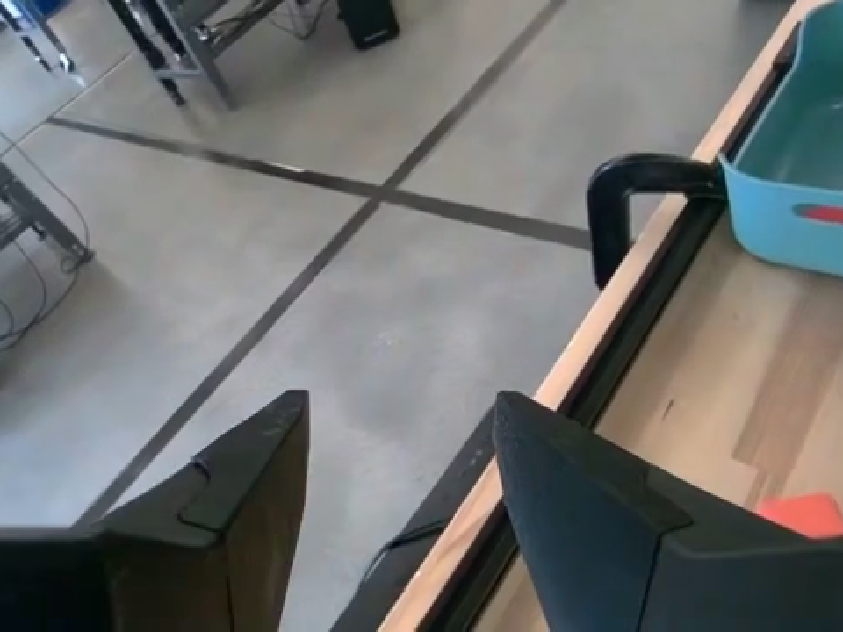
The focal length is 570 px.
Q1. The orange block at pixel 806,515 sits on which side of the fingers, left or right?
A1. right

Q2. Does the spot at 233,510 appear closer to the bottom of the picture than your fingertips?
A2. yes

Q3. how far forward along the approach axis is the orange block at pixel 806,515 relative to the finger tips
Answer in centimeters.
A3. 11.4

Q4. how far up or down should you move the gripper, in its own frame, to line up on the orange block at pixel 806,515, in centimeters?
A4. down 11.5

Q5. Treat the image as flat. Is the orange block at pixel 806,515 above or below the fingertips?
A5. below

